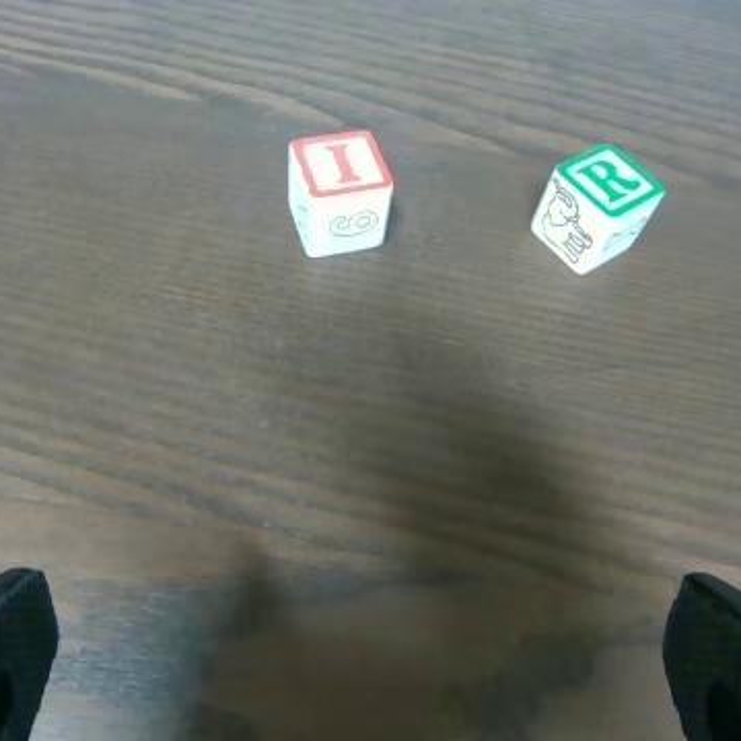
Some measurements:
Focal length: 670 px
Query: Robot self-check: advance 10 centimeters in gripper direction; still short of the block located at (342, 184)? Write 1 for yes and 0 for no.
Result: 1
